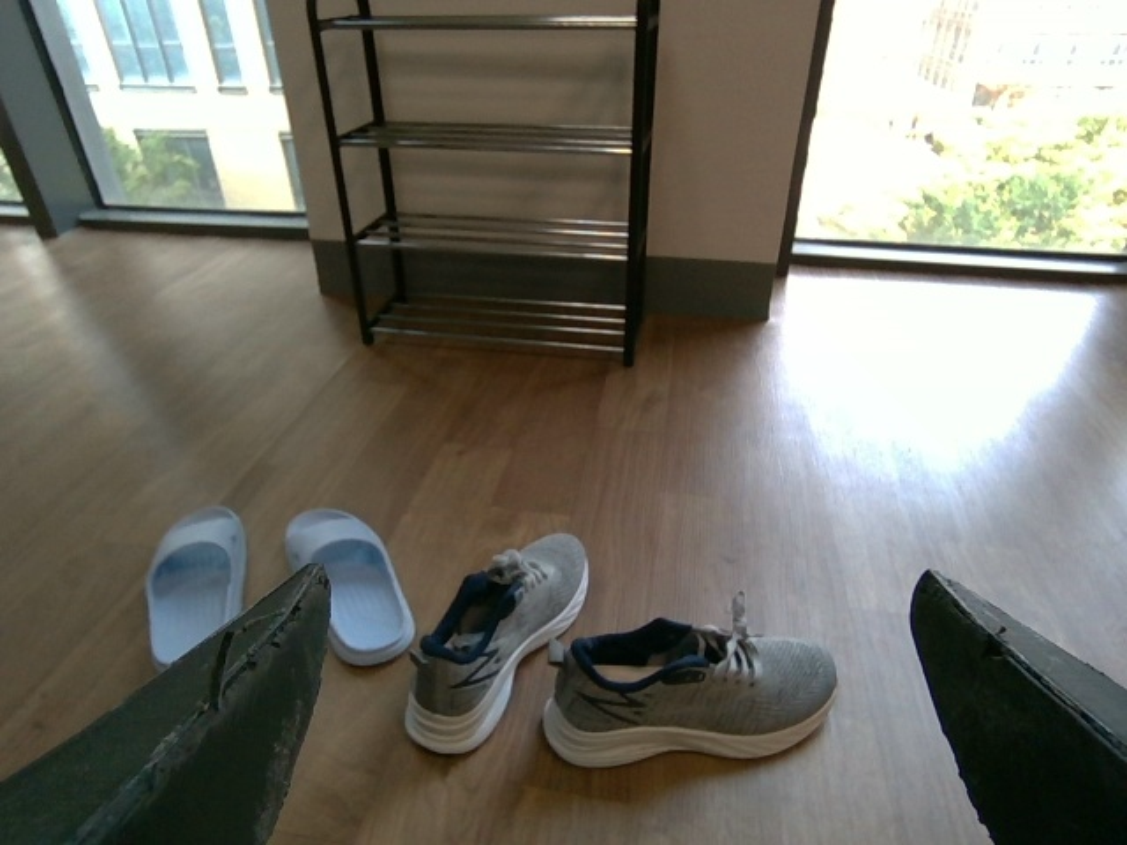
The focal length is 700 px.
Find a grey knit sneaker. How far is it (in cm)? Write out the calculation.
Position in the image: (522, 602)
Edges: (416, 739), (566, 535)
Span in the image = sqrt((566 - 416)^2 + (739 - 535)^2) = 253 px
True span ≈ 24.7 cm
Distance from the camera = focal length * true span / span in the image = 700 * 24.7 / 253 = 68.3 cm
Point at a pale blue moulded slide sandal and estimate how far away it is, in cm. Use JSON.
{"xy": [370, 615], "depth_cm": 71.7}
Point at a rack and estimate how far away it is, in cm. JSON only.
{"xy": [601, 326], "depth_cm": 137.3}
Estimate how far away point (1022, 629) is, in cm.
8.2
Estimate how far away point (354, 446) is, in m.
1.02
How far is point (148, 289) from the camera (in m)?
1.55
